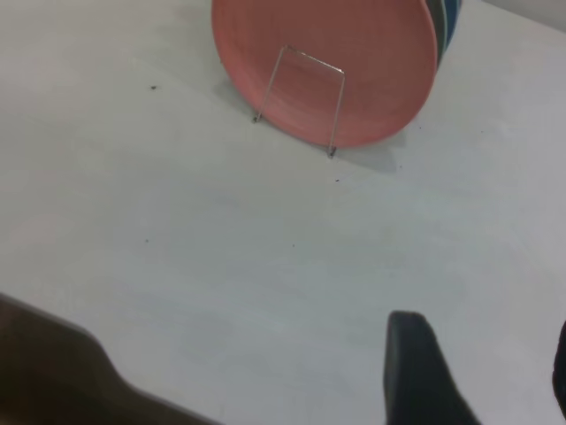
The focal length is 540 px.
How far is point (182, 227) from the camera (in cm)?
47.0
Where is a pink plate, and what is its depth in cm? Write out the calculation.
Pixel: (355, 53)
Opposite edges: (230, 77), (433, 77)
Apparent span = 433 - 230 = 203 px
Physical span ≈ 19.6 cm
Depth = focal length * physical span / apparent span = 540 * 19.6 / 203 = 52.1 cm
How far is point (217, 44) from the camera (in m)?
0.521
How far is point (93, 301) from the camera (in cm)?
42.7
